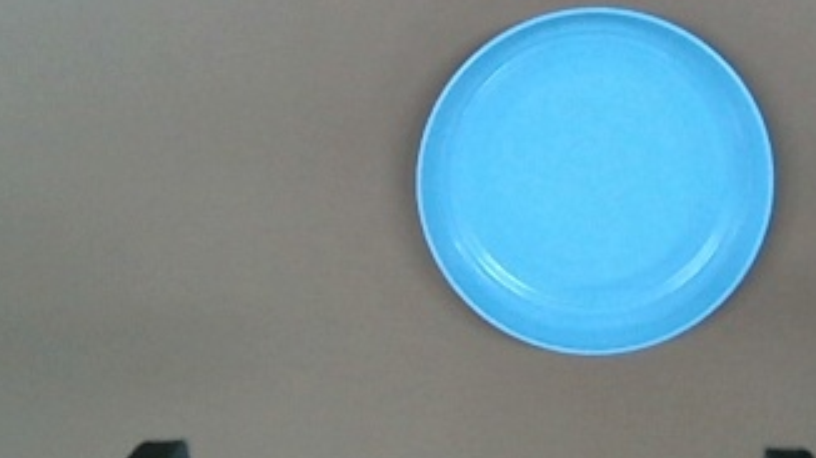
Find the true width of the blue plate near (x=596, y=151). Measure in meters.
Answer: I'd put it at 0.198 m.
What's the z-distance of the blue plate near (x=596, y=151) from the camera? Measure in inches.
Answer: 21.8 in.
